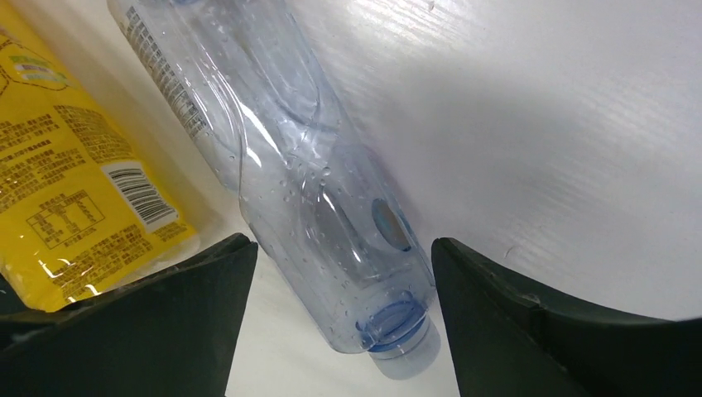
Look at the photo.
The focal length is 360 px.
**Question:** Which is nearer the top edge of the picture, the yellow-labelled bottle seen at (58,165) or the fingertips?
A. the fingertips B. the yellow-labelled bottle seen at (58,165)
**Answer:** B

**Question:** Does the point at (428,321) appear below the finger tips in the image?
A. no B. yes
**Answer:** B

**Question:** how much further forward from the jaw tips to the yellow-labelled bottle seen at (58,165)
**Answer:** 1.2 cm

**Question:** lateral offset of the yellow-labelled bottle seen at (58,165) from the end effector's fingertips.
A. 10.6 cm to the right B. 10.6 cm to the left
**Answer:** B

